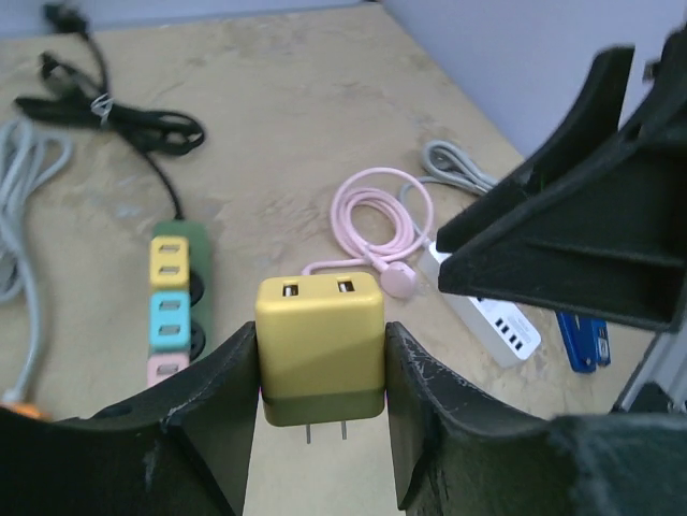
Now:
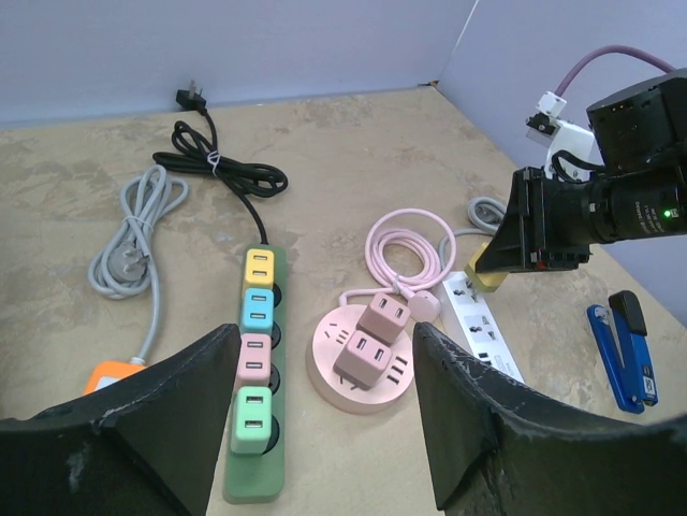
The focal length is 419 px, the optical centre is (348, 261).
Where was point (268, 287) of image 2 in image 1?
[182, 288]
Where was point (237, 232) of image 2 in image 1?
[144, 203]
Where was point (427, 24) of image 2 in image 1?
out of view
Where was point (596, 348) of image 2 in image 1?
[552, 310]
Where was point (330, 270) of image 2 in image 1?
[263, 244]
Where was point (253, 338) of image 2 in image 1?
[165, 359]
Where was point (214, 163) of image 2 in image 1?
[102, 113]
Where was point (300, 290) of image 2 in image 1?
[228, 273]
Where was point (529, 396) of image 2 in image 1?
on the gripper
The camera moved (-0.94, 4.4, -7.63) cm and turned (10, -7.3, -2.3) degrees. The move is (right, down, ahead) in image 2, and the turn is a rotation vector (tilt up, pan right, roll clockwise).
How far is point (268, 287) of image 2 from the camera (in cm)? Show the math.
Same point in image 1: (182, 288)
Lens distortion: small
With the camera's turn undone = (182, 288) rotated by (-10, 7.3, 2.3) degrees = (236, 355)
Parallax in y = 355 - 287 = 68 px
Pixels from centre = 355 - 261 = 94 px
Depth = (focal length * move down - pixels from centre * move ahead) / parallax = (419 * 4.4 - 94 * (-7.63)) / 68 = (1843.6 - (-717.22)) / 68 = 2560.82 / 68 = 37.7 cm
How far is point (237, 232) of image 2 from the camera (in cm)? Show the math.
Same point in image 1: (144, 203)
Lens distortion: small
With the camera's turn undone = (144, 203) rotated by (-10, 7.3, 2.3) degrees = (209, 271)
Parallax in y = 271 - 232 = 39 px
Pixels from centre = 271 - 261 = 10 px
Depth = (focal length * move down - pixels from centre * move ahead) / parallax = (419 * 4.4 - 10 * (-7.63)) / 39 = (1843.6 - (-76.3)) / 39 = 1919.9 / 39 = 49.2 cm
